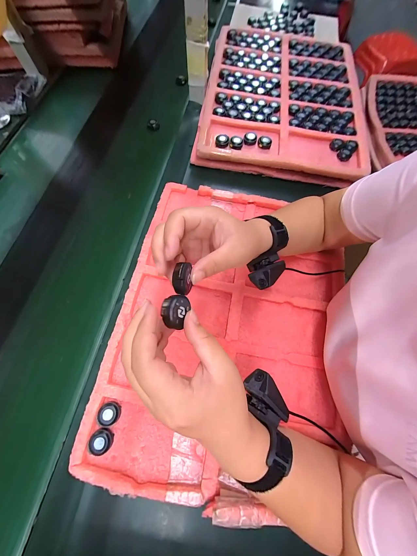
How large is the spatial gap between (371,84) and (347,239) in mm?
773

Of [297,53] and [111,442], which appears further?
[297,53]

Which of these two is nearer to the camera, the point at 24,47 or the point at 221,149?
the point at 221,149

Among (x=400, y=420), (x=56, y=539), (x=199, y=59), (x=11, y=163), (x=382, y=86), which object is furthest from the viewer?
(x=382, y=86)

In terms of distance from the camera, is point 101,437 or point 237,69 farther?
point 237,69

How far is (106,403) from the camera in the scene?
1.021ft

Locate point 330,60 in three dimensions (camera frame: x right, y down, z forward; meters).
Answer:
(0.345, -0.616, 0.611)

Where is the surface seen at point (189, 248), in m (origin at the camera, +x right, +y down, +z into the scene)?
(-0.020, -0.031, 0.232)

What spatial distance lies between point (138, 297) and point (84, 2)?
77.0 cm

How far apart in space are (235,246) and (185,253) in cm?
5.8

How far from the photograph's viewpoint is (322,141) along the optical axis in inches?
19.81

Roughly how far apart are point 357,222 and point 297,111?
0.401 m

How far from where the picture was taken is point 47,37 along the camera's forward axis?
0.569 metres

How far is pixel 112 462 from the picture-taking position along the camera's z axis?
292mm

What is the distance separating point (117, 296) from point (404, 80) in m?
1.154

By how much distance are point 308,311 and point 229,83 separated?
59.0 centimetres

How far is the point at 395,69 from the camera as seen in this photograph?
48.14 inches

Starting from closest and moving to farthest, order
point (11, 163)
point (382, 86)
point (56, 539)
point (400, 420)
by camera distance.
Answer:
point (400, 420), point (56, 539), point (11, 163), point (382, 86)

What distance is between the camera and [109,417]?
0.975ft

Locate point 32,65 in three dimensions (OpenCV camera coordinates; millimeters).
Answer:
(-468, -563, 572)

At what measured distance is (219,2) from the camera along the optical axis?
3.058 ft

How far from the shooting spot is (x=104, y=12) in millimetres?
557

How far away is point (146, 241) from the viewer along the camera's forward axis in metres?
0.399
